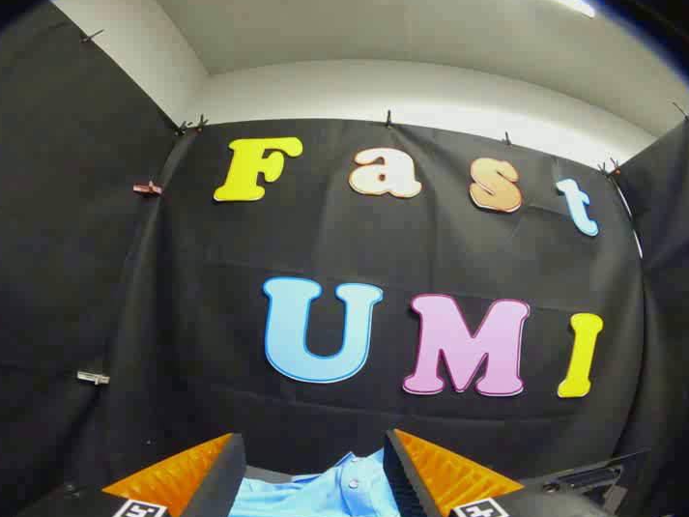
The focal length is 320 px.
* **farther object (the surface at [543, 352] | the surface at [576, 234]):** the surface at [576, 234]
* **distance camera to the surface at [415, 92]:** 49.7 inches
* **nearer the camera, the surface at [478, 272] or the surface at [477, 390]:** the surface at [477, 390]
